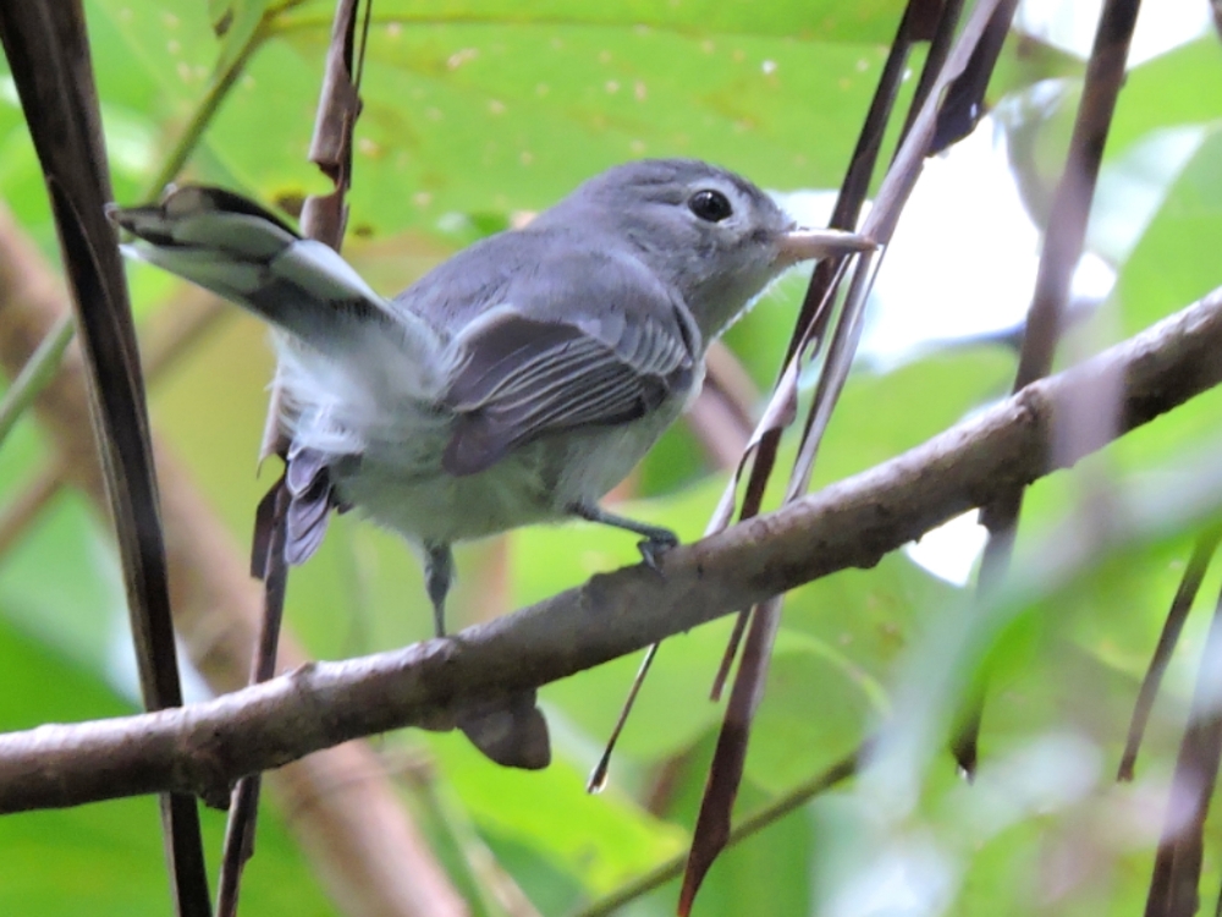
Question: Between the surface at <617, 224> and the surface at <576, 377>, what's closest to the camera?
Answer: The surface at <576, 377>.

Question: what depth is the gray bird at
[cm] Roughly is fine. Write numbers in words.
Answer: Twenty-eight centimetres.

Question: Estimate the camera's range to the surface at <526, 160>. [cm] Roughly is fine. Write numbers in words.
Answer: Thirty-five centimetres.

